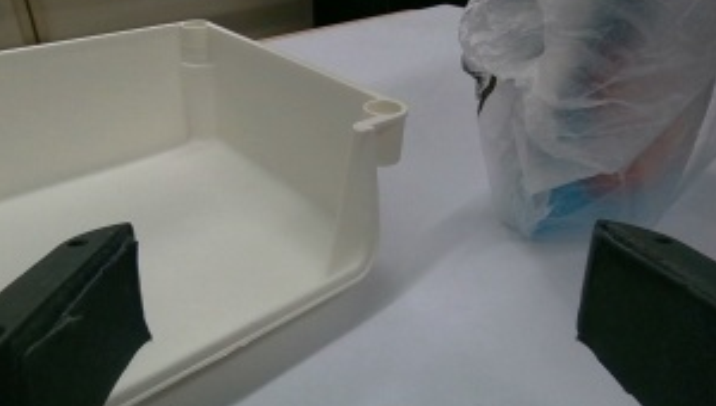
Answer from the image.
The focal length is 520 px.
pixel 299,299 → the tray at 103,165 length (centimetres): 19.8
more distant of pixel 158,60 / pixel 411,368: pixel 158,60
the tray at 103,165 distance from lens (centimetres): 32.2
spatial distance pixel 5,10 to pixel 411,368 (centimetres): 149.0
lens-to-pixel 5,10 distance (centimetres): 124.3
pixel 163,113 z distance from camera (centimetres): 33.9
